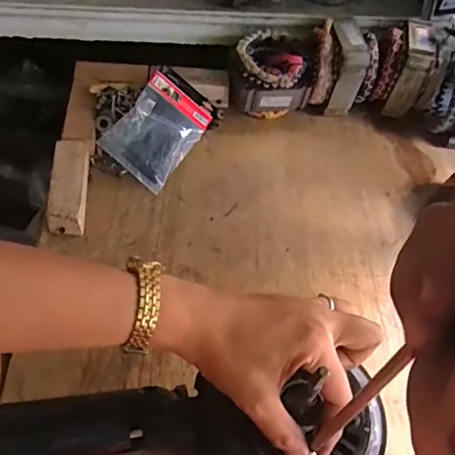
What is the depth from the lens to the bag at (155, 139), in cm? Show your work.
Edges: (181, 77), (113, 159)
True span across the line of sight ≈ 14.4 cm
Apparent span = √((181 - 113)² + (159 - 77)²) = 107 px
Focal length ≈ 480 px
Depth = focal length × true span / apparent span = 480 × 14.4 / 107 = 64.6 cm
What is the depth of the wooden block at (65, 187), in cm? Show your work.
Edges: (72, 139), (64, 234)
True span across the line of sight ≈ 11.7 cm
Apparent span = √((72 - 64)² + (234 - 139)²) = 95 px
Depth = focal length × true span / apparent span = 480 × 11.7 / 95 = 59.1 cm
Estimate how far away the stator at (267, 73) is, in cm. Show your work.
Edges: (269, 29), (269, 118)
True span across the line of sight ≈ 13.0 cm
Apparent span = 118 - 29 = 89 px
Depth = focal length × true span / apparent span = 480 × 13.0 / 89 = 70.1 cm
